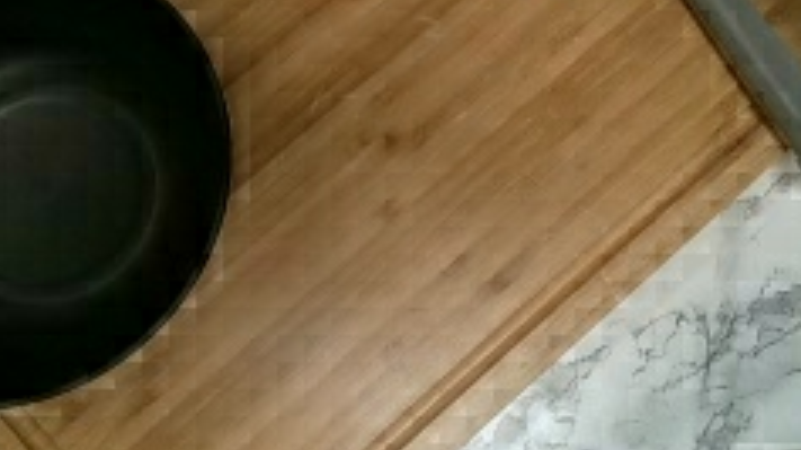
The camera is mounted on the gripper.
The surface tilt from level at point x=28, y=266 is 3°.
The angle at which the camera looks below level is 83°.
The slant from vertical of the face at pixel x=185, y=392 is 89°.
